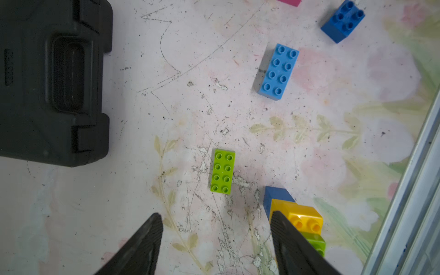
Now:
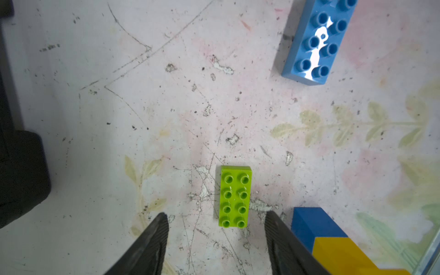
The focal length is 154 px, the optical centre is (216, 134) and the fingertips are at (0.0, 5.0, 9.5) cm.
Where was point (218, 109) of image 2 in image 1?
[216, 111]
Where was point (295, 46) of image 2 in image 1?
[264, 76]
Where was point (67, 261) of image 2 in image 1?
[106, 206]
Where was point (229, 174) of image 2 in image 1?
[219, 152]
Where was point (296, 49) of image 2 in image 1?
[264, 77]
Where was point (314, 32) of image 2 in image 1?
[272, 69]
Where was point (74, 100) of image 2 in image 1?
[132, 98]
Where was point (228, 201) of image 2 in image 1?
[217, 172]
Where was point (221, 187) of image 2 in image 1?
[214, 163]
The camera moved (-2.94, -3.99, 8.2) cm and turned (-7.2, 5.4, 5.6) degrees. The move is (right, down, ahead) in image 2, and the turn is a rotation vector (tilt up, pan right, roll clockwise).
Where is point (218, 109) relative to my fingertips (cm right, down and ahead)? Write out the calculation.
Match in image 1: (216, 111)
Lens distortion: small
Corrected for the turn = (216, 111) rotated by (7.2, -5.4, -5.6) degrees = (198, 91)
Parallax in x = 198 - 218 = -20 px
Pixels from centre = 198 - 216 = -18 px
Depth = (focal length * move right - pixels from centre * move ahead) / parallax = (154 * (-2.94) - (-18) * 8.2) / (-20) = (-452.76 - (-147.6)) / (-20) = -305.16 / (-20) = 15.3 cm
Right of the camera ~ 0.1 cm
Down from the camera ~ -2.2 cm
From the fingertips = (right, down, depth) - fingertips = (0.1, -2.2, 15.3) - (0.0, 5.0, 9.5) = (0.1, -7.2, 5.8) cm
Is that point where the fingertips would close? no
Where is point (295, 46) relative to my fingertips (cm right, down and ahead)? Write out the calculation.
Match in image 1: (264, 76)
Lens distortion: small
Corrected for the turn = (264, 76) rotated by (7.2, -5.4, -5.6) degrees = (244, 50)
Parallax in x = 244 - 295 = -51 px
Pixels from centre = 244 - 216 = 28 px
Depth = (focal length * move right - pixels from centre * move ahead) / parallax = (154 * (-2.94) - 28 * 8.2) / (-51) = (-452.76 - 229.6) / (-51) = -682.36 / (-51) = 13.4 cm
Right of the camera ~ 6.9 cm
Down from the camera ~ -7.1 cm
From the fingertips = (right, down, depth) - fingertips = (6.9, -7.1, 13.4) - (0.0, 5.0, 9.5) = (6.9, -12.1, 3.9) cm
Is that point where the fingertips would close? no
